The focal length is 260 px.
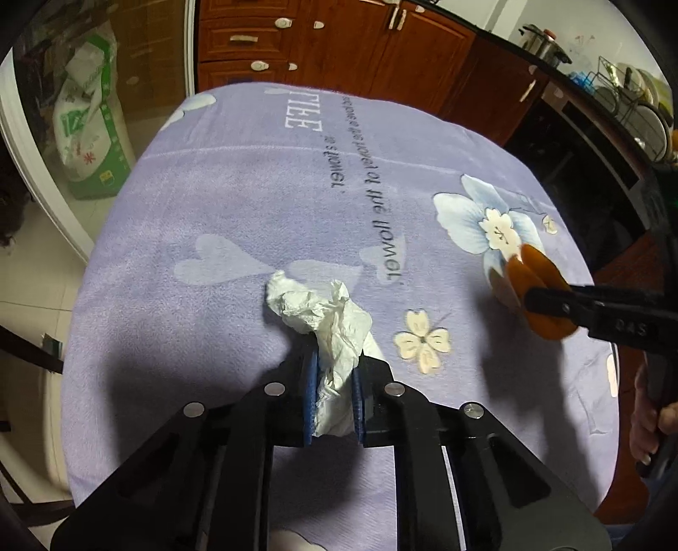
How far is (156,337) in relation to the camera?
113 mm

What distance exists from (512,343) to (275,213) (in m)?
0.201

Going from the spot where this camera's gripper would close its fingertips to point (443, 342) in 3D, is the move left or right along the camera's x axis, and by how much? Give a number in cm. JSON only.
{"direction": "right", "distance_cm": 7.1}

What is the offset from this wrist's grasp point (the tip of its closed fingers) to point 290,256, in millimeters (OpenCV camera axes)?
(-24, -46, 25)

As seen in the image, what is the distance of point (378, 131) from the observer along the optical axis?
10.14 inches

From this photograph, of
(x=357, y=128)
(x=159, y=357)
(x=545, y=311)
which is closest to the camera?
(x=159, y=357)

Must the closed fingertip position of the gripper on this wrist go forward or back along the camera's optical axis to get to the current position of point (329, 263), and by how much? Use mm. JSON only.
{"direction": "forward", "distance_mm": 28}

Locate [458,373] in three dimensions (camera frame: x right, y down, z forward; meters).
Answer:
(0.079, 0.062, 0.141)

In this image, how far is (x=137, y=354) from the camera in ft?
0.348

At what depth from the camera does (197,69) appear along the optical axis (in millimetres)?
767

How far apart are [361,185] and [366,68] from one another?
3.722ft

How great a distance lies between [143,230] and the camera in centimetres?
14.0

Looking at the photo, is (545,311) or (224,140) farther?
(224,140)

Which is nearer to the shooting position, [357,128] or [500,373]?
[500,373]

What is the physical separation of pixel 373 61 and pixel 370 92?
6.83 inches

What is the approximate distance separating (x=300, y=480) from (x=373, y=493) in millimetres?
39

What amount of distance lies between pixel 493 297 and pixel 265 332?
0.562ft

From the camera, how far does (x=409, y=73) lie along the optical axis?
3.043 feet

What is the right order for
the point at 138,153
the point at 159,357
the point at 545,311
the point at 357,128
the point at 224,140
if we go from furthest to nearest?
the point at 138,153 → the point at 357,128 → the point at 224,140 → the point at 545,311 → the point at 159,357

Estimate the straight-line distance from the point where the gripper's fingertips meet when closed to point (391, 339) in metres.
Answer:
0.037

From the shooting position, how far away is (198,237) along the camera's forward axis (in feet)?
0.484

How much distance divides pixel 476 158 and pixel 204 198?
335mm

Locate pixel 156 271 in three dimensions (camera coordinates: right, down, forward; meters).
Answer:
(-0.105, -0.002, 0.130)

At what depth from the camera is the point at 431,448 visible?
5.1 cm

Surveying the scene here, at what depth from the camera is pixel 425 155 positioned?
253mm

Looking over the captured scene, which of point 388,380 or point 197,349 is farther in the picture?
point 197,349

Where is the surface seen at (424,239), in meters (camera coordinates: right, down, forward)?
(0.070, -0.027, 0.188)
